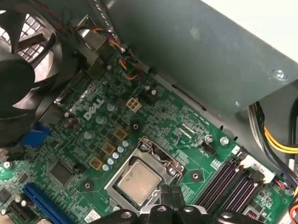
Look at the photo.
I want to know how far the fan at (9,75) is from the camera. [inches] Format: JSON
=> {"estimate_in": 5.0}
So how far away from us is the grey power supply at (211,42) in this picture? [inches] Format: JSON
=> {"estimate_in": 3.9}
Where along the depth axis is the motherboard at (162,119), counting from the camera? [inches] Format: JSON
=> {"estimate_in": 8.5}
